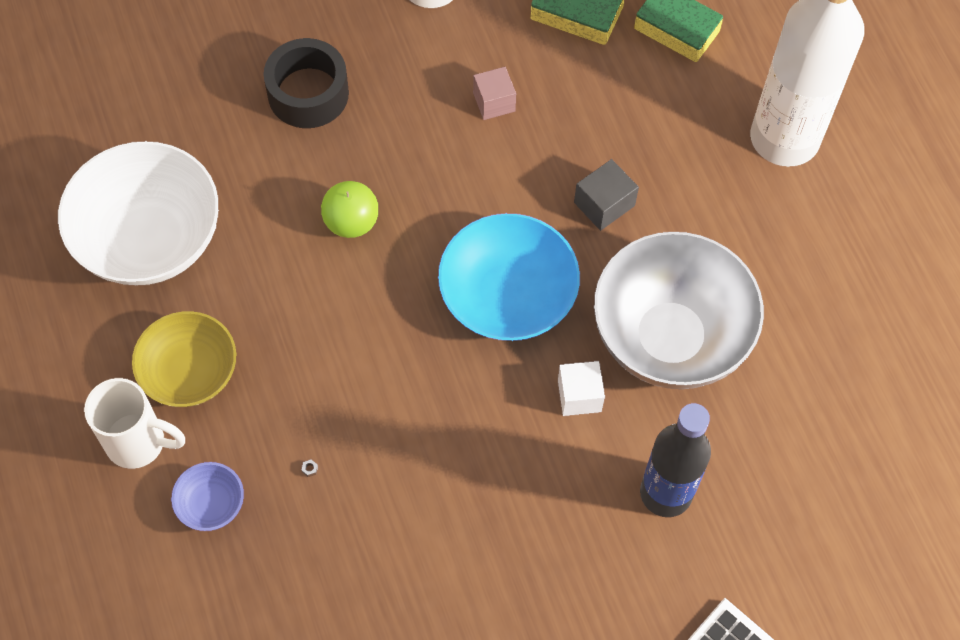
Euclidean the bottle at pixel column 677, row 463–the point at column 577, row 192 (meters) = 0.42
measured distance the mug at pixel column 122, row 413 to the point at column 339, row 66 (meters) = 0.51
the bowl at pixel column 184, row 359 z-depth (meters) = 1.82
